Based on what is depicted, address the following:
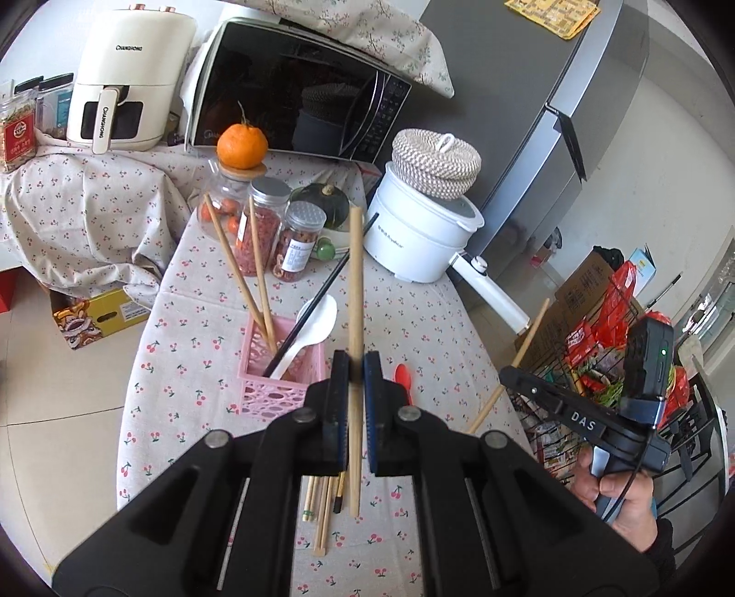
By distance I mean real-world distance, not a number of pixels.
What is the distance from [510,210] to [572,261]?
7.851ft

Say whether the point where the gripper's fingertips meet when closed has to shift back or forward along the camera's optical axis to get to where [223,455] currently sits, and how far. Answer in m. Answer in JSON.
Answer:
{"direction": "back", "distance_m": 0.074}

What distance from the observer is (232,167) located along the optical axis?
0.385 m

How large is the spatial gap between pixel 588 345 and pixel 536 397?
381 mm

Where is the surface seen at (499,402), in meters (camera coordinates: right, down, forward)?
(0.261, 0.206, 0.435)

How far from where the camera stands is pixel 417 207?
47.7 centimetres

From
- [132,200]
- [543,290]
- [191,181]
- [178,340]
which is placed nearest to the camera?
[178,340]

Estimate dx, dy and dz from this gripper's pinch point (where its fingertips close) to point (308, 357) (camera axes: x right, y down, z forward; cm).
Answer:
(-4.8, 3.8, 15.8)

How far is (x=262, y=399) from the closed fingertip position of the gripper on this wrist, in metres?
0.164

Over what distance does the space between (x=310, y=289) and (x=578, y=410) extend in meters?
0.405

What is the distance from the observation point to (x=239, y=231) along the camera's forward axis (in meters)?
0.377

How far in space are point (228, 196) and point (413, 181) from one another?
1.029 feet

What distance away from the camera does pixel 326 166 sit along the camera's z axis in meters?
0.666

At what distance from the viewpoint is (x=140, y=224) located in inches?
17.32

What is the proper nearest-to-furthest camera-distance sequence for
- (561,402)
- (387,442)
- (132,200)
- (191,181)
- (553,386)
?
(387,442) → (561,402) → (553,386) → (132,200) → (191,181)

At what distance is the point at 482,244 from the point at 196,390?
2.268 feet

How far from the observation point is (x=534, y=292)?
1.918 metres

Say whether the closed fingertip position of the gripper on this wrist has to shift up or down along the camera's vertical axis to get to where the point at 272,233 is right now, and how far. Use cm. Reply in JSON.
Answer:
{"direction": "up", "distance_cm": 11.3}

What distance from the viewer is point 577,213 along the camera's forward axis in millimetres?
2035

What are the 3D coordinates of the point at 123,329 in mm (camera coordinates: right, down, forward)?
(-579, 104, 526)

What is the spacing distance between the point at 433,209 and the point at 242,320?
0.355 m

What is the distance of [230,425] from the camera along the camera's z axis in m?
0.260

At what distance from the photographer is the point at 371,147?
639 millimetres

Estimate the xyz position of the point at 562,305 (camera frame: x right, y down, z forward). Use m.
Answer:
(0.896, 0.072, 0.985)

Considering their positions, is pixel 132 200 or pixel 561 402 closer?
pixel 561 402

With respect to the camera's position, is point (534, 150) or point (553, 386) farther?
point (534, 150)

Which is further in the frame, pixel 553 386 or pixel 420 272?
pixel 420 272
